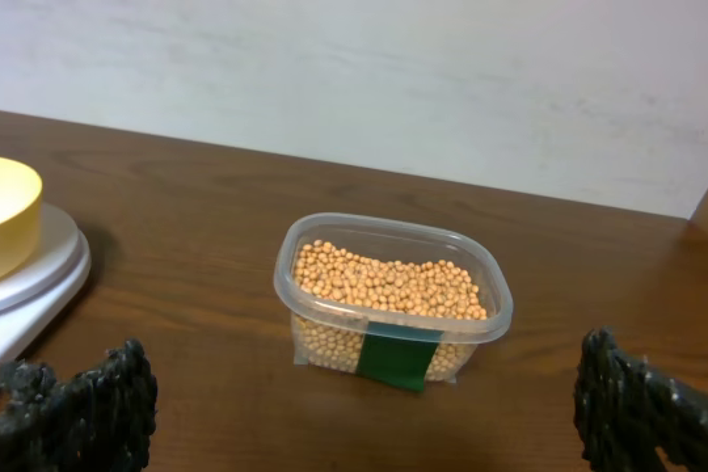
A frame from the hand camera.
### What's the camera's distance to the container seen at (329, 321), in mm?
I'd say 249 mm.

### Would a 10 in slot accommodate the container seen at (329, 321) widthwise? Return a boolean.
true

